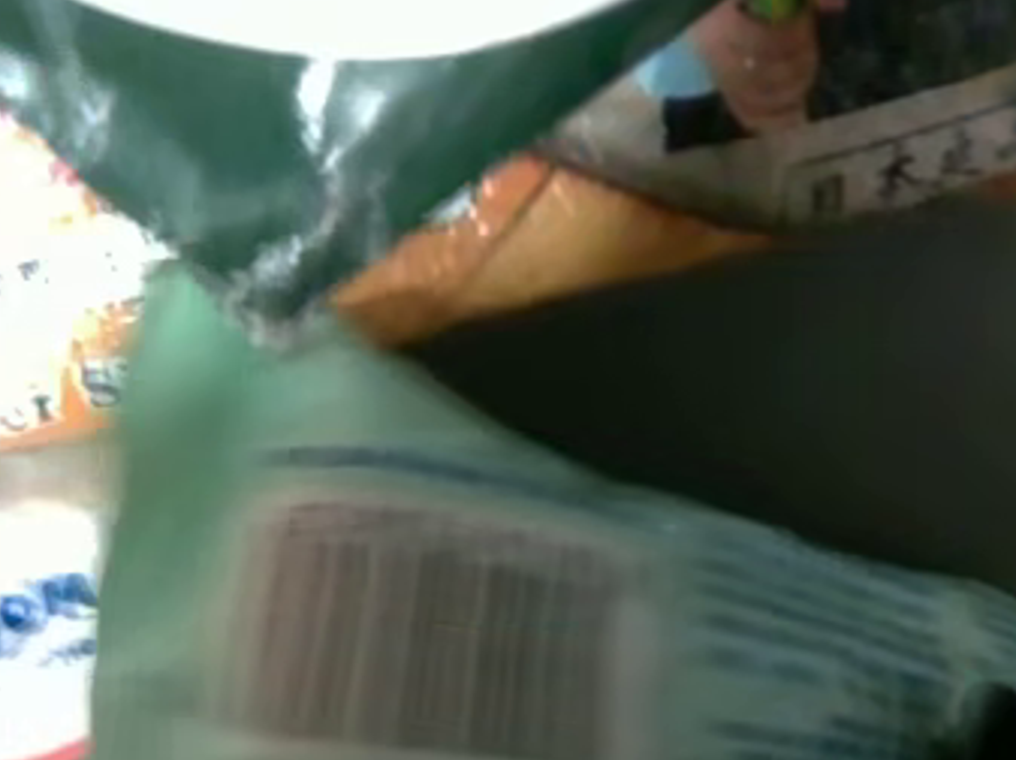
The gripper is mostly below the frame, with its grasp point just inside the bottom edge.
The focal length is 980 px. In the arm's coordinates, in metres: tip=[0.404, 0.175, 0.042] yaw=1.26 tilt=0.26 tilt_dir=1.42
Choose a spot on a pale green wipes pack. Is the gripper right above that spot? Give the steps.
Pale green wipes pack: pixel (508, 704)
Spot straight below the gripper: (575, 740)
Offset right in the image: about -0.009 m
Offset up in the image: about 0.018 m
Image right, in the arm's axes = (cos(yaw), sin(yaw)) = (cos(1.26), sin(1.26)) = (0.306, 0.952)
Image up, in the arm's axes = (-sin(yaw), cos(yaw)) = (-0.952, 0.306)
Move = offset right * image right + offset up * image up = -0.009 * (0.306, 0.952) + 0.018 * (-0.952, 0.306) = (-0.020, -0.003) m
Goal = tip + move = (0.404, 0.175) + (-0.020, -0.003) = (0.384, 0.172) m
Length of the move = sqrt((-0.020)^2 + (-0.003)^2) = 0.02022 m
Lined up (within 0.02 m)? 0.02022 >= 0.02, so no
